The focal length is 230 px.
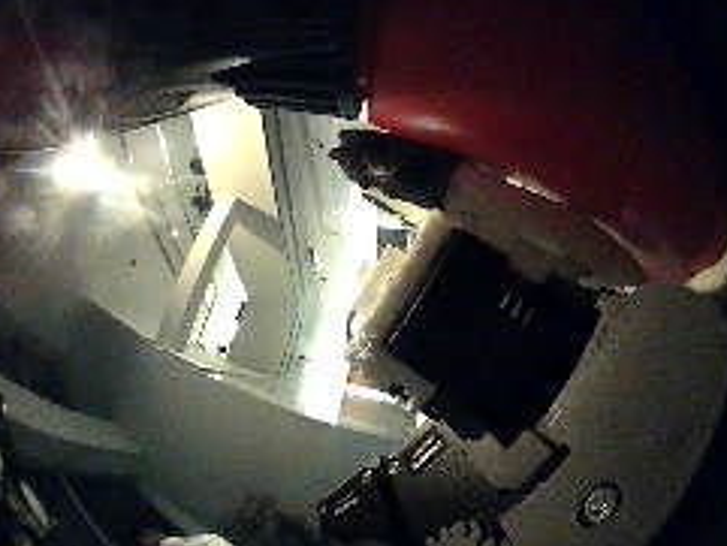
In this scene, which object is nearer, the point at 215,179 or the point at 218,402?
the point at 218,402

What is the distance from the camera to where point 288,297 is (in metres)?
4.452

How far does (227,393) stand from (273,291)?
2.631m

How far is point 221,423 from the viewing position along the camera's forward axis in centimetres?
176.5

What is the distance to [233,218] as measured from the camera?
11.919 feet

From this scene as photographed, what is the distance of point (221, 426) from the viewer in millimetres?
1747

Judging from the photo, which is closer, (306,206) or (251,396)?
(251,396)

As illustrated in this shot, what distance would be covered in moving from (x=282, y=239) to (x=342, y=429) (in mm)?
3156

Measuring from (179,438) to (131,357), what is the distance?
1.464 m

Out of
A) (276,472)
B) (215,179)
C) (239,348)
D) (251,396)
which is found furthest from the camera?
(239,348)

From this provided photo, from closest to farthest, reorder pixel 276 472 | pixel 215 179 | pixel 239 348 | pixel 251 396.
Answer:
pixel 276 472, pixel 251 396, pixel 215 179, pixel 239 348

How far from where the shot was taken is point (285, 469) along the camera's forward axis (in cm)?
158.5

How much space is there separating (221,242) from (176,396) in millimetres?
2484

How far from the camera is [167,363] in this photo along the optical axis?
6.776 ft

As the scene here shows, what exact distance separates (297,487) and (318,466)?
0.301 metres

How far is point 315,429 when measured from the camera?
181.0 cm

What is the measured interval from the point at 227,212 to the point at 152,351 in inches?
100.34

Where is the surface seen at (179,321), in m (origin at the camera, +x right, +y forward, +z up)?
(-2.619, 2.583, -0.700)

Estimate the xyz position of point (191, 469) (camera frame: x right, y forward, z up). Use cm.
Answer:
(-171.6, 144.5, -210.8)

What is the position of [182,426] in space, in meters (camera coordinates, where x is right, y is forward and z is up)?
(-1.929, 1.689, -1.731)

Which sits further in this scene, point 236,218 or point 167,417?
point 236,218

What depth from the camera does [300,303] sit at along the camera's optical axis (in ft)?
15.829

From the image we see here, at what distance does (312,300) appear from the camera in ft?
17.602
